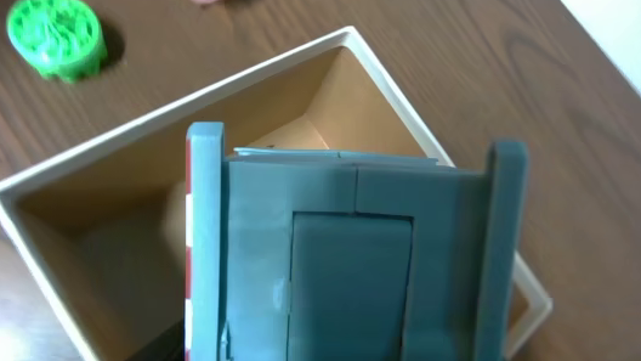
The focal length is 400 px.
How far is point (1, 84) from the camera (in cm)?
24.8
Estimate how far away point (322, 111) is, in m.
0.28
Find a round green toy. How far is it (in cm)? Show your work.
Location: (52, 27)
Endpoints: (16, 49), (97, 22)
Apparent size = sqrt((97 - 16)^2 + (49 - 22)^2) = 85 px
Actual size ≈ 5.0 cm
Depth = focal length * actual size / apparent size = 400 * 5.0 / 85 = 23.5 cm
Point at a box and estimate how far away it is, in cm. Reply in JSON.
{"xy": [317, 100], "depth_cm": 27.7}
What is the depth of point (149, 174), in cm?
22.3
